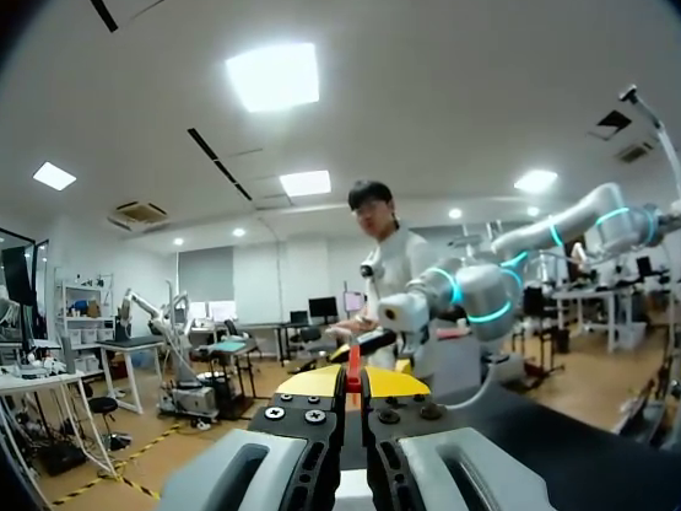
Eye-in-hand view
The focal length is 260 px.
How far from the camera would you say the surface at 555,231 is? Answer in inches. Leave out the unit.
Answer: 23.1
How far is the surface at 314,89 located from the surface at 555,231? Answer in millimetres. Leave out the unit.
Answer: 1694
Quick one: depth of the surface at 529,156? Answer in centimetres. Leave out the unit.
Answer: 263.0
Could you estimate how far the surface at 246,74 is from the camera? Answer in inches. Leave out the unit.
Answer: 51.2
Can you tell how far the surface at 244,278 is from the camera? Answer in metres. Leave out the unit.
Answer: 4.942
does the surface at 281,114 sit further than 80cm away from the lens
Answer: yes
